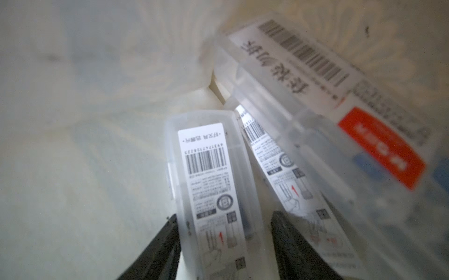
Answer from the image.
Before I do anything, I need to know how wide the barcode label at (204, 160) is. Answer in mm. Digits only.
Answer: 10
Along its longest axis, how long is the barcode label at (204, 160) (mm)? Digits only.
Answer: 22
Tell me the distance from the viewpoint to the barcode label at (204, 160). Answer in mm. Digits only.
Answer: 91
